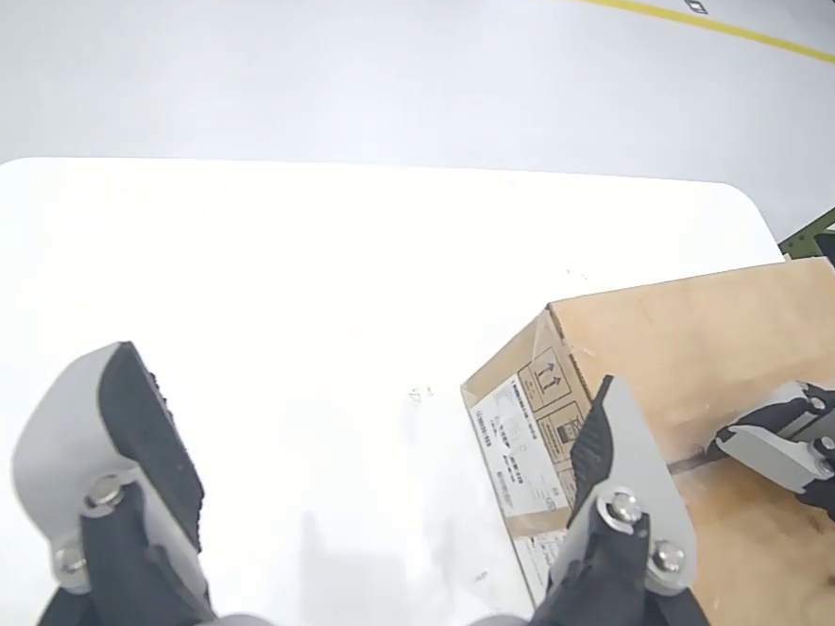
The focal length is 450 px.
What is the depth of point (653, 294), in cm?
31.4
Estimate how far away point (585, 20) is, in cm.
193.8
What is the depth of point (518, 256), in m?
0.52
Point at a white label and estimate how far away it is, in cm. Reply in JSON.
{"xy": [524, 477], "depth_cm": 35.3}
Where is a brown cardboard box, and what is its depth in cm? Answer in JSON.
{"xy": [700, 352], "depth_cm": 30.0}
